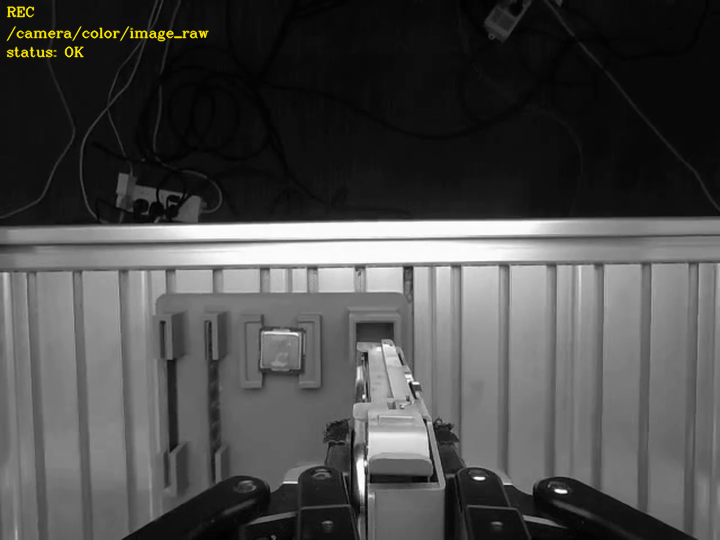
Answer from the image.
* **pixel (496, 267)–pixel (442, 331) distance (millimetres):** 69
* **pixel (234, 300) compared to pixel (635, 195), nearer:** pixel (234, 300)
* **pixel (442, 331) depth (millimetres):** 369
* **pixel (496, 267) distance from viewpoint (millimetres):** 367
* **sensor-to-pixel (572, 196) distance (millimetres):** 1177
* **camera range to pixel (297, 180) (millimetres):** 1174
